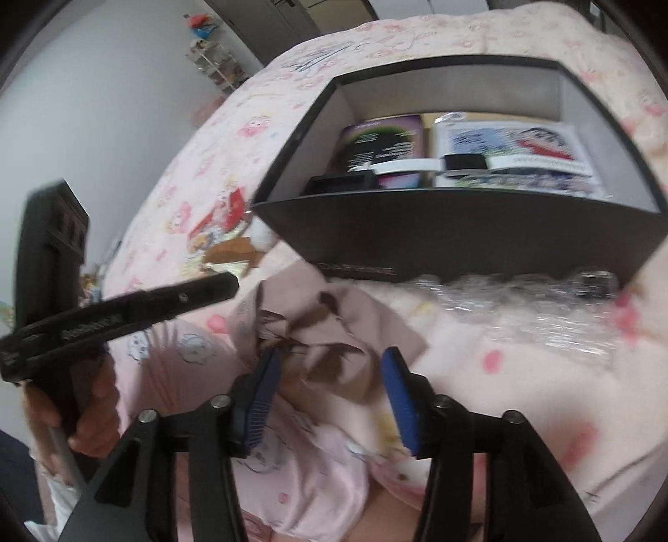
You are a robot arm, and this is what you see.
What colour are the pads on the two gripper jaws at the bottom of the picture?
Blue
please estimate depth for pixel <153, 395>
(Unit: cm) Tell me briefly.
Pixel <153, 395> has a depth from the camera of 17 centimeters.
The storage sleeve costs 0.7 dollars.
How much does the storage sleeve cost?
The storage sleeve costs 0.7 dollars.
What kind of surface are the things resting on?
They are resting on what looks like a bed with a pale pink, printed cover.
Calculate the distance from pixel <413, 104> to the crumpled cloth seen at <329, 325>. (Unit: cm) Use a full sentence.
Going straight from pixel <413, 104> to the crumpled cloth seen at <329, 325> covers 29 centimeters.
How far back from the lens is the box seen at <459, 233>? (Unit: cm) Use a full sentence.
The box seen at <459, 233> lies at roughly 13 centimeters from the camera.
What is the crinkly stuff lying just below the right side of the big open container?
It looks like crumpled clear plastic wrap.
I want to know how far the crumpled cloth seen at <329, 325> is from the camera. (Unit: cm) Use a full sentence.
The photo places the crumpled cloth seen at <329, 325> at a depth of 19 centimeters.
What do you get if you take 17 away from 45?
28
